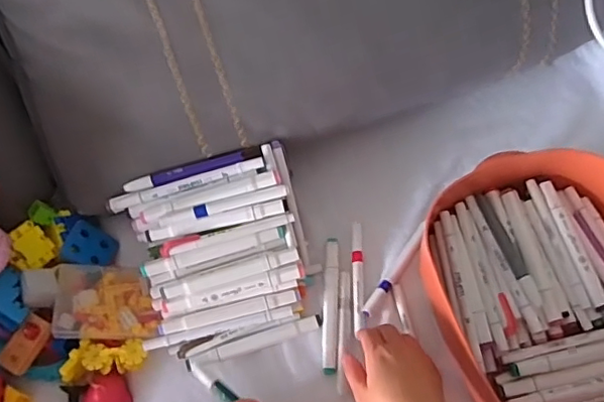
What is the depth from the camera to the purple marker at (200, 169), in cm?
60.0
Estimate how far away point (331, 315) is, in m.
0.61
